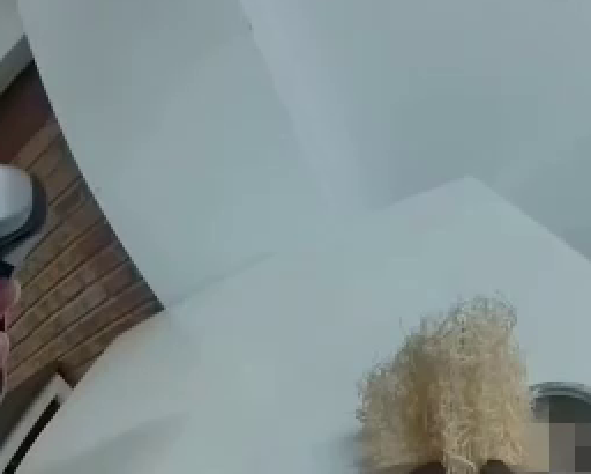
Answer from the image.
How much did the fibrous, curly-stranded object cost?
The photo can't tell us what it cost.

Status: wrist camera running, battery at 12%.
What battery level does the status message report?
12%

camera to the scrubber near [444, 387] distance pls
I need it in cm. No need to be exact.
9

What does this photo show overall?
A tangled, fibrous straw-coloured object sits in front of large, plain pale surfaces, with part of a round rim beside it. At the left edge, fingertips can be seen near a silvery-grey object, with a brown brick-like pattern behind.

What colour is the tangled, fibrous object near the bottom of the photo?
Pale straw yellow

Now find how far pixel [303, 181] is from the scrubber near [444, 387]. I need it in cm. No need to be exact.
53

